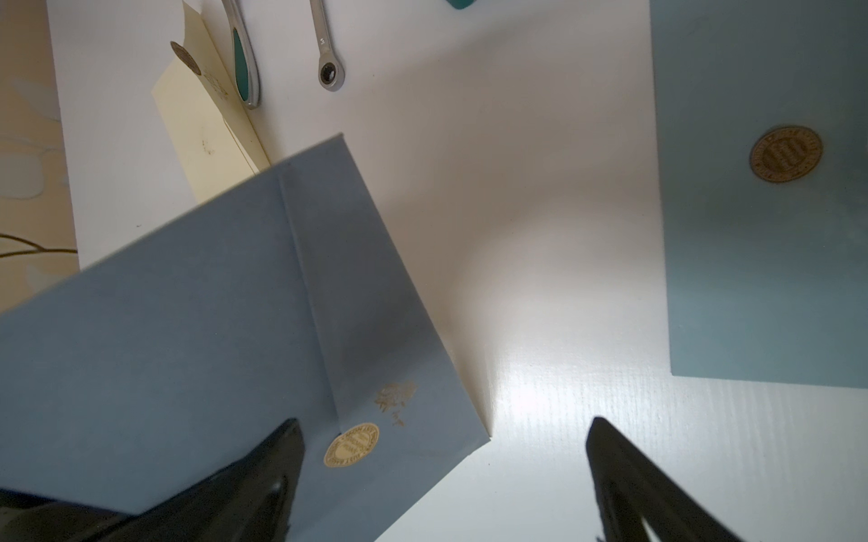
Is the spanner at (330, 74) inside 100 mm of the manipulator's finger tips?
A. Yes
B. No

B

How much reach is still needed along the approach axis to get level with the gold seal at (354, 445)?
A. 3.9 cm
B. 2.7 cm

B

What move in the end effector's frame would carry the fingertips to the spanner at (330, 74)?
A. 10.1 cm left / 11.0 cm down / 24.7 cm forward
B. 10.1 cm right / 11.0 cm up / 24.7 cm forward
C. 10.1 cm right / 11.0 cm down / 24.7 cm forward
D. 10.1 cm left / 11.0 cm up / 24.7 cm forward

D

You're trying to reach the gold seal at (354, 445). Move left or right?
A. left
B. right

A

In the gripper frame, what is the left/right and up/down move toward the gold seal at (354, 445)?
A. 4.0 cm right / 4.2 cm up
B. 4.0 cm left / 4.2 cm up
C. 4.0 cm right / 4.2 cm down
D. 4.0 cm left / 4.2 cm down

D

